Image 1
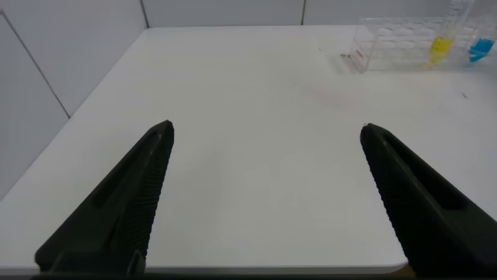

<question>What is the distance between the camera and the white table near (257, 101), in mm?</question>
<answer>Looks like 395 mm.</answer>
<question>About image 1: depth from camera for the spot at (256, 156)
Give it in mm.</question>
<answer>311 mm or so.</answer>
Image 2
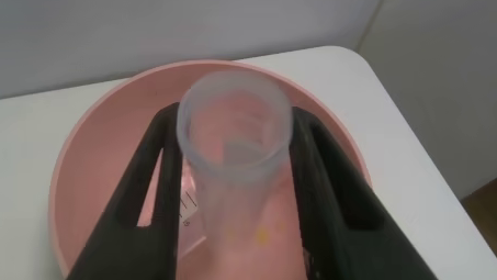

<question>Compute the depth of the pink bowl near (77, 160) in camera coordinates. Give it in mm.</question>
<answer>It's roughly 169 mm from the lens.</answer>
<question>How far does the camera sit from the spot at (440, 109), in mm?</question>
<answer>Roughly 478 mm.</answer>
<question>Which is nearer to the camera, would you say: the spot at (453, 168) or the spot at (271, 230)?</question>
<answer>Pretty sure it's the spot at (271, 230).</answer>
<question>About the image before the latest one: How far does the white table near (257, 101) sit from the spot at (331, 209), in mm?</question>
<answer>Around 202 mm.</answer>
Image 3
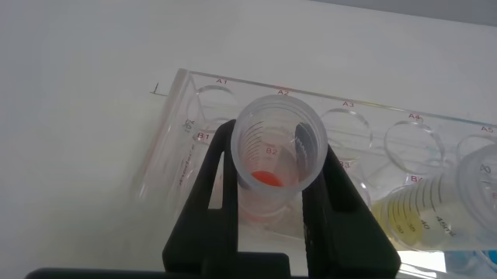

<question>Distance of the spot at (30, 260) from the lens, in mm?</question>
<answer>177 mm.</answer>
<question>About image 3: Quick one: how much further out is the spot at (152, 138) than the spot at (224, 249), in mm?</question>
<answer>That's about 148 mm.</answer>
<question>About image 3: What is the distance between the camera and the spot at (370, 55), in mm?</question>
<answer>Close to 250 mm.</answer>
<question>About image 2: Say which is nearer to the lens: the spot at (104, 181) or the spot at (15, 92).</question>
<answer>The spot at (104, 181), it seems.</answer>
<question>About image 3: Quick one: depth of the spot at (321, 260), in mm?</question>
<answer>Its depth is about 75 mm.</answer>
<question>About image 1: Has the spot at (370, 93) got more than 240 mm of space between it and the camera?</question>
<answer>yes</answer>
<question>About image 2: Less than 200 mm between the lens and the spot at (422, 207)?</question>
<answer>no</answer>
